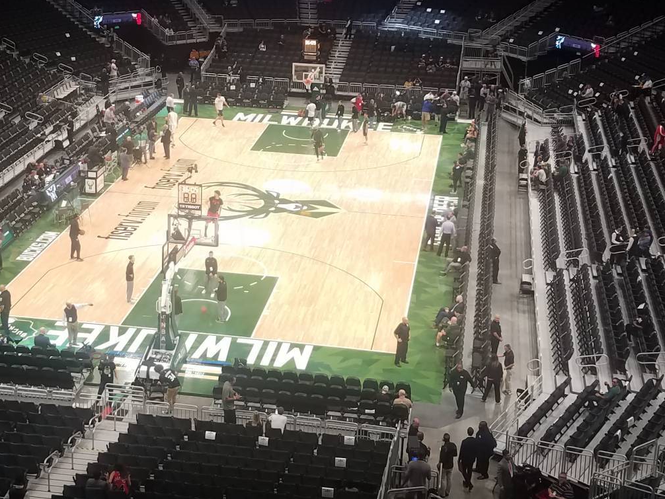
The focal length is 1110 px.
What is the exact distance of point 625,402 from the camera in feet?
55.9

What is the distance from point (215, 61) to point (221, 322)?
19.7 m

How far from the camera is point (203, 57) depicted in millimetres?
39323

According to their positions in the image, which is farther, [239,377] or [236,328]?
[236,328]

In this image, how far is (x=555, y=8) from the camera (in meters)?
39.8

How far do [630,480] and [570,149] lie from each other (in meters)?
16.2

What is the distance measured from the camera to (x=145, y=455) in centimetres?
1495

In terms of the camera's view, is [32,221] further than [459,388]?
Yes

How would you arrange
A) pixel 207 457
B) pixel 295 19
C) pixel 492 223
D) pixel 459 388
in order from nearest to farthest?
pixel 207 457
pixel 459 388
pixel 492 223
pixel 295 19

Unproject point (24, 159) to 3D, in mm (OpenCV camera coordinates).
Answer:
(-7822, -2270, 27739)

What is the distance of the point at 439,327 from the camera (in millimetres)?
20959

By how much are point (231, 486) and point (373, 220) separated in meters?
13.5

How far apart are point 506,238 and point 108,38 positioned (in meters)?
18.5

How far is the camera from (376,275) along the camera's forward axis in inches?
937

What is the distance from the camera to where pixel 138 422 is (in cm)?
1626

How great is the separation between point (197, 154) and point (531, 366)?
14558mm

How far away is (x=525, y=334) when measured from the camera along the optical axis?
2128 cm

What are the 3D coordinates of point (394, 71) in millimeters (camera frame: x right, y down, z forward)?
(2120, -6176, 38305)

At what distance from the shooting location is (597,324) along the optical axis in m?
20.3

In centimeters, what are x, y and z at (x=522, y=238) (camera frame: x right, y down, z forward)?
(431, -27, 2581)

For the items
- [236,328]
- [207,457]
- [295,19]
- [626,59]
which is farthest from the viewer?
[295,19]

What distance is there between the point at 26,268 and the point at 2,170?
168 inches

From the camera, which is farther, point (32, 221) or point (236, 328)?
point (32, 221)
